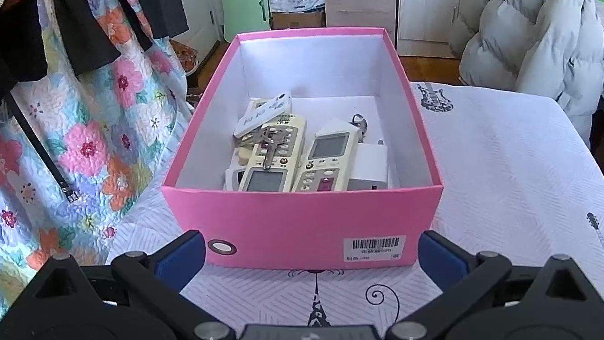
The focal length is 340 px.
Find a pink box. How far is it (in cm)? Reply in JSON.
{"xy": [339, 72], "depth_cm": 48.6}
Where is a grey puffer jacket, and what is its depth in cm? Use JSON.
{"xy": [529, 34], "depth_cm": 82.3}
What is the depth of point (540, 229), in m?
0.304
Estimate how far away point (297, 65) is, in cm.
48.1
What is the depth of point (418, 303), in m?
0.266
